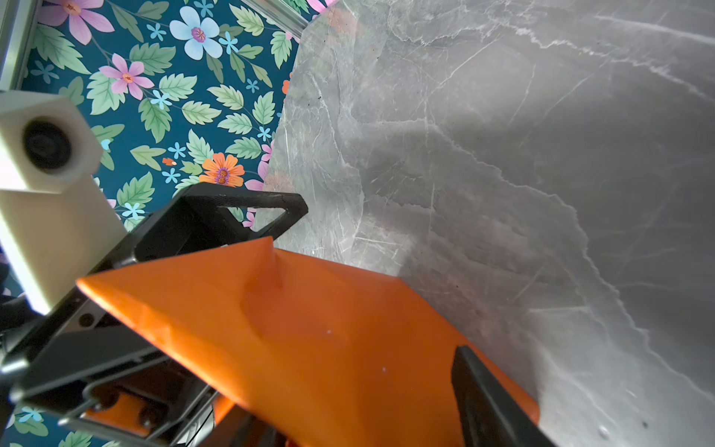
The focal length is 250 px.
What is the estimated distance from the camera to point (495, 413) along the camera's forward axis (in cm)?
6.3

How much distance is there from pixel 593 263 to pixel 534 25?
161mm

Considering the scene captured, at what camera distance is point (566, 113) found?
0.16 meters

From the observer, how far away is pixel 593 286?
5.22 inches

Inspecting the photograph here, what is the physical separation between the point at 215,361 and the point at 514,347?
16.1cm

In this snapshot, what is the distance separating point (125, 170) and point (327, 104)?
1.444 ft

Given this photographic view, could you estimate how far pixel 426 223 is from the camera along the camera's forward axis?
0.722ft

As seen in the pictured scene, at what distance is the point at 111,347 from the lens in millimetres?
90

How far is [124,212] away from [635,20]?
0.76m

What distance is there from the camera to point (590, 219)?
0.454 ft

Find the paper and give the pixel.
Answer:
(309, 341)

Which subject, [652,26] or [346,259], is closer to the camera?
[652,26]

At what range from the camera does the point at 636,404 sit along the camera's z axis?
11.5 centimetres

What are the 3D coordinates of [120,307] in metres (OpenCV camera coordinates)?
(-0.065, 0.022, 0.064)

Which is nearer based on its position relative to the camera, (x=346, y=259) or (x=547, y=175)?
(x=547, y=175)

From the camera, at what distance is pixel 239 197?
0.538ft

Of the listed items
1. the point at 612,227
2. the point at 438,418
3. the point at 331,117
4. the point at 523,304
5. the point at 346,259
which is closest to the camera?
the point at 438,418

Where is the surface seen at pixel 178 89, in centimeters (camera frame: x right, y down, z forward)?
(-41.2, -24.8, 52.1)
